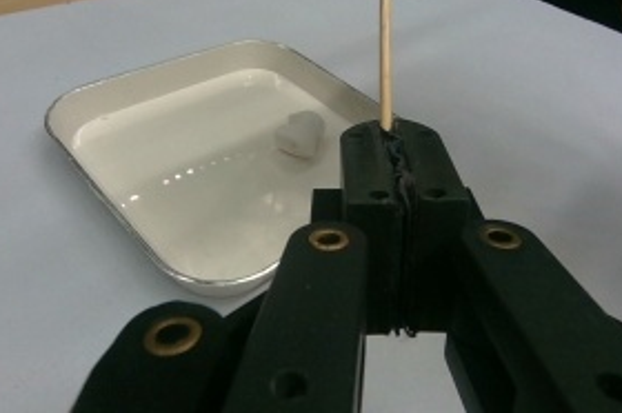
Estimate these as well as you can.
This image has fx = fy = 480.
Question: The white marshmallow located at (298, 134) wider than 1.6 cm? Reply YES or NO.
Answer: YES

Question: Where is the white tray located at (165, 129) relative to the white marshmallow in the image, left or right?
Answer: left

